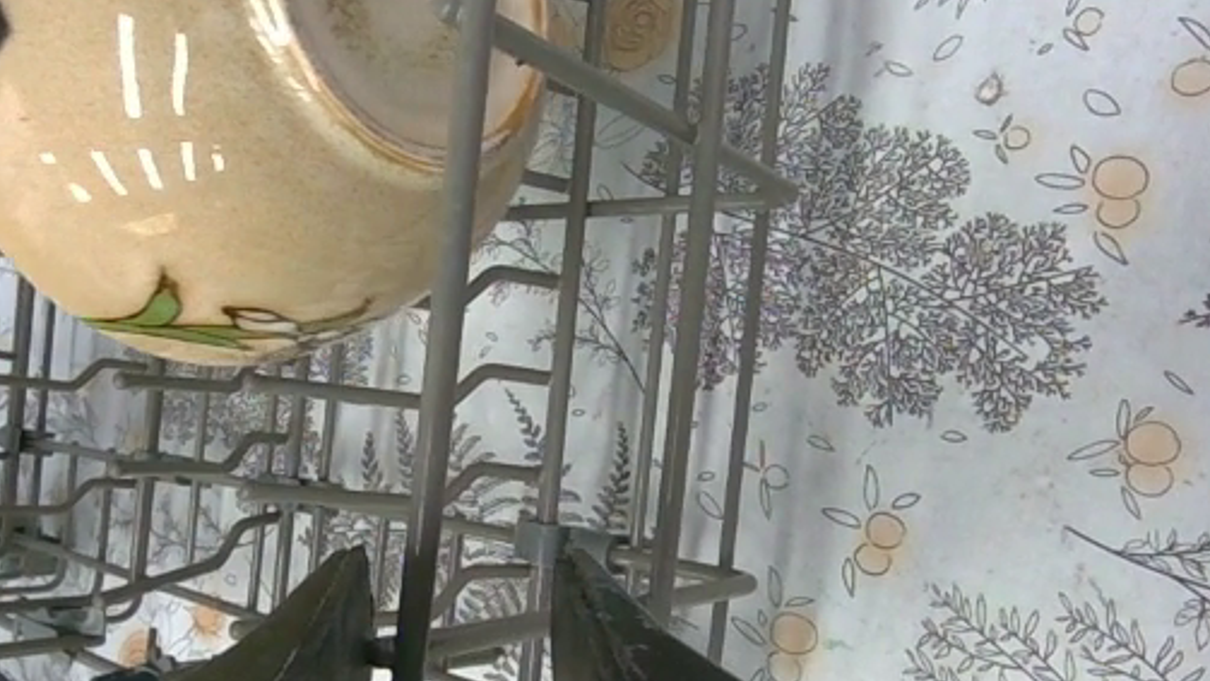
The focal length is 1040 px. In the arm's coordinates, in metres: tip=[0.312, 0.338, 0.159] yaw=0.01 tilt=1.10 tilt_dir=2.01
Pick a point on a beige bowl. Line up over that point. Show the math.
Beige bowl: pixel (191, 155)
Spot straight below the gripper: (461, 570)
Gap right in the image ≈ -0.032 m
Gap up in the image ≈ 0.062 m
Image right, in the arm's axes = (cos(yaw), sin(yaw)) = (cos(0.01), sin(0.01)) = (1.000, 0.010)
Image up, in the arm's axes = (-sin(yaw), cos(yaw)) = (-0.010, 1.000)
Move = gap right × image right + gap up × image up = -0.032 × (1.000, 0.010) + 0.062 × (-0.010, 1.000) = (-0.033, 0.062) m
Target = tip + move = (0.312, 0.338) + (-0.033, 0.062) = (0.279, 0.400) m
Distance to move = √((-0.033)² + 0.062²) = 0.070 m
Lined up before moving (within 0.02 m)? 0.070 ≥ 0.02, so no
